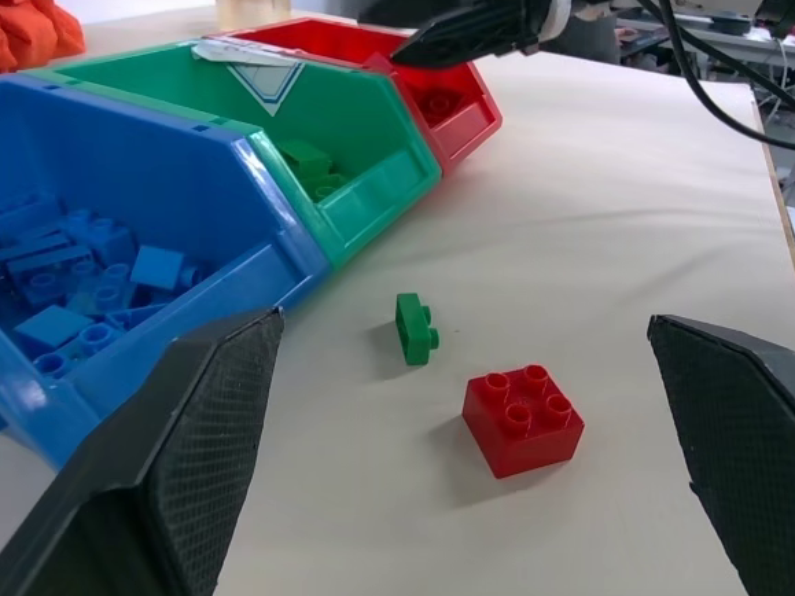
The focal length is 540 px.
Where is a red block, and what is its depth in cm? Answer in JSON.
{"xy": [518, 415], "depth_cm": 18.5}
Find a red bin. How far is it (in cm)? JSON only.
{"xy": [457, 131], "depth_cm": 35.6}
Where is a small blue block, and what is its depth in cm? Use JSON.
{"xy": [54, 326], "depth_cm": 18.4}
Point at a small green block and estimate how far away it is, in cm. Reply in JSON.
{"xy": [420, 339], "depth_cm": 22.3}
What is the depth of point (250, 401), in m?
0.084
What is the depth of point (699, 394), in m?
0.085
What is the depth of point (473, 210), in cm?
34.5
